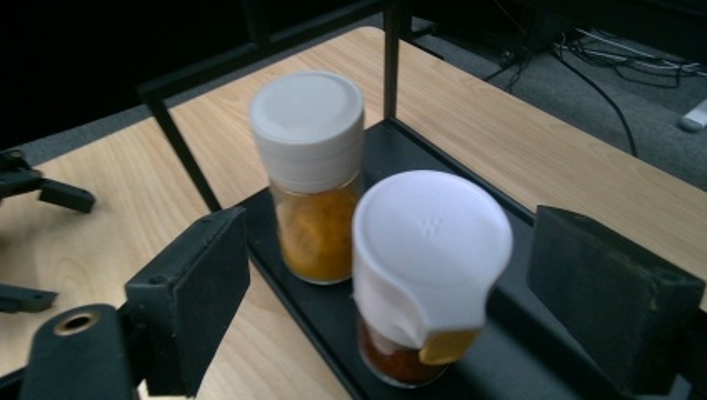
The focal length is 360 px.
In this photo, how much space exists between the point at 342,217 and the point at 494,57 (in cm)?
165.4

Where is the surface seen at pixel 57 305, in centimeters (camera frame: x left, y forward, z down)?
(22.9, 27.9, 8.2)

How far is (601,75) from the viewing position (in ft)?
4.921

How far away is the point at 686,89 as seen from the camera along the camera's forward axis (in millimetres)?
1419

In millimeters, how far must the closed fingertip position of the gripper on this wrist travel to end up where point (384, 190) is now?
39

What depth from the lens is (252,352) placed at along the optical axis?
9.85 inches

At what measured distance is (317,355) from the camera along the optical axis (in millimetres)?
247

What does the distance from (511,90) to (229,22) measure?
3.596ft

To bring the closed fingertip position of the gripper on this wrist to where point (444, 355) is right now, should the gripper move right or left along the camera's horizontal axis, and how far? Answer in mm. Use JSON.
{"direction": "right", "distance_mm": 24}

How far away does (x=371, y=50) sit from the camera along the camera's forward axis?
0.504 metres

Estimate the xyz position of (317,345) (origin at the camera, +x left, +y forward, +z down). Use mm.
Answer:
(23, 232, 94)

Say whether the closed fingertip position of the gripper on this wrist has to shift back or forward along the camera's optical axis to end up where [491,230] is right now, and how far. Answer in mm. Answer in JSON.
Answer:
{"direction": "forward", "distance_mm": 23}

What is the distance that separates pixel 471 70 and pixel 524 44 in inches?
8.93

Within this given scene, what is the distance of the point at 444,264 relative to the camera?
0.417 ft

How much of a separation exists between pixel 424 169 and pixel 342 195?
0.518 ft

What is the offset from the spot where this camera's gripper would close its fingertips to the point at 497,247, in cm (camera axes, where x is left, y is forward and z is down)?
(-4.3, 1.8, 1.1)

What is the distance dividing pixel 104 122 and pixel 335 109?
1456 mm

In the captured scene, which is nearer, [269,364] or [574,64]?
[269,364]

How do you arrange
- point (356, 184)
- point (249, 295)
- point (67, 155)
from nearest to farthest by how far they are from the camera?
point (356, 184) < point (249, 295) < point (67, 155)

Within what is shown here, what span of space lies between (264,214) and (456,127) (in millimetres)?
225

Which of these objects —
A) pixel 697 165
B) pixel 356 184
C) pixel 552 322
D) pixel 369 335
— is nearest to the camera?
pixel 369 335

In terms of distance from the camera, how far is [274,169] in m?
0.179

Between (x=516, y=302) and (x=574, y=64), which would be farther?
(x=574, y=64)

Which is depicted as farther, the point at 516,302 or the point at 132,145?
the point at 132,145

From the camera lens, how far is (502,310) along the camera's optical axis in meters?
0.247

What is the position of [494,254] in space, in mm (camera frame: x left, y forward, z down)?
(-50, 129, 19)

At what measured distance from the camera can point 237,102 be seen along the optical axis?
43.8 centimetres
